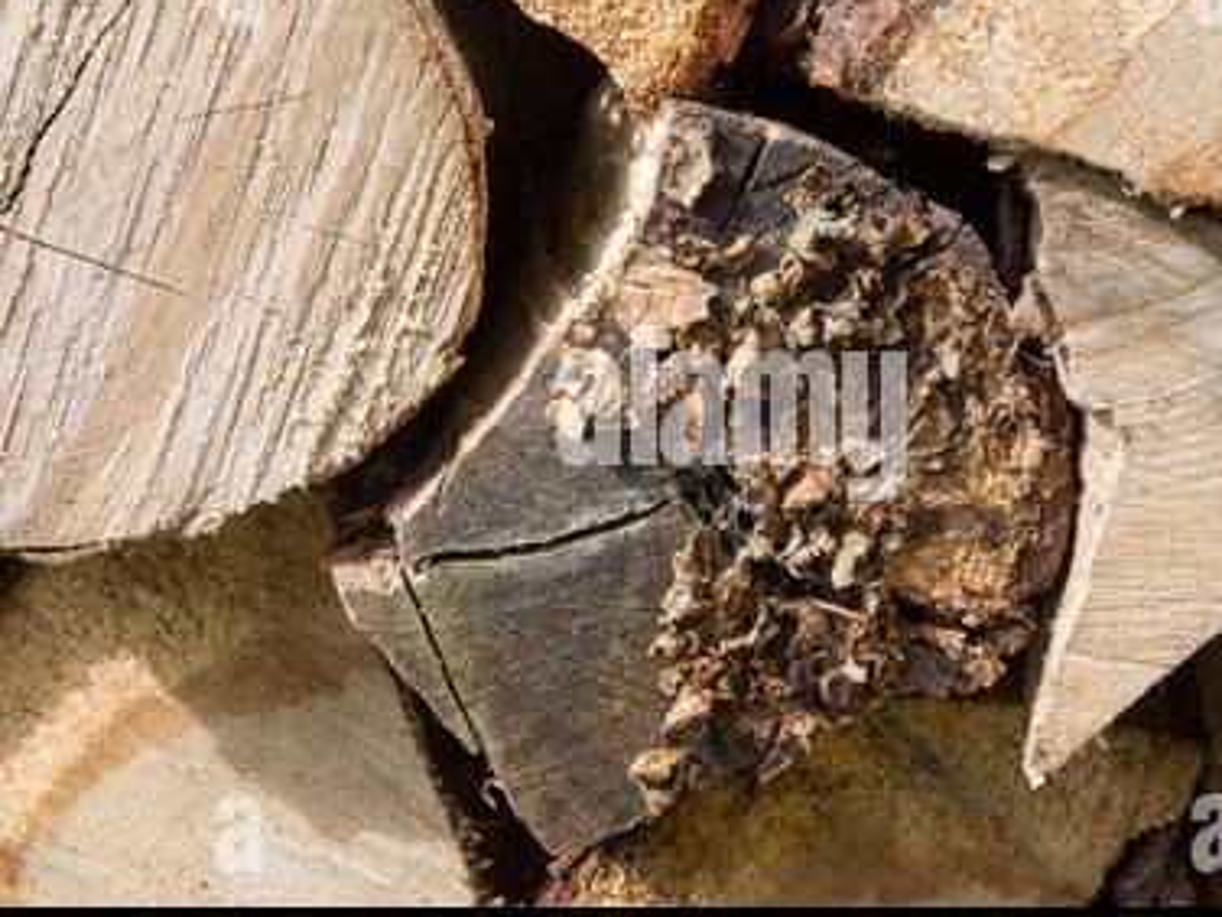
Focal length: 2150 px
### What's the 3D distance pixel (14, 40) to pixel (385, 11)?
roughly 6.4 cm

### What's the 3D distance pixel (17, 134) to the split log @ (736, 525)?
roughly 14.3 cm

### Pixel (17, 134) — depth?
roughly 37.3 cm

